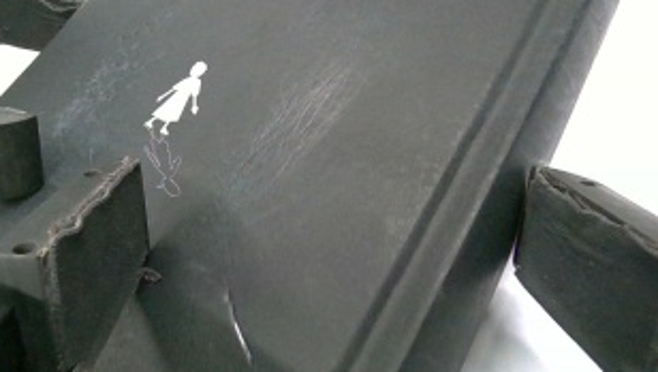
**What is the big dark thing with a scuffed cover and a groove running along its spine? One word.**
Book

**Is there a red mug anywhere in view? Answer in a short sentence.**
No, there's no red mug in view.

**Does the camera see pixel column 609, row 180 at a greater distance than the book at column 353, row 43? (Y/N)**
Y

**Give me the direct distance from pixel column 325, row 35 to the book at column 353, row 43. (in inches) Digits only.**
0.3

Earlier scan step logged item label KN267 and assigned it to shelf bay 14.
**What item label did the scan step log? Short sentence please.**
The scan step logged item label KN267.

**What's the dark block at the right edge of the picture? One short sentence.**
It's one of the gripper's fingers.

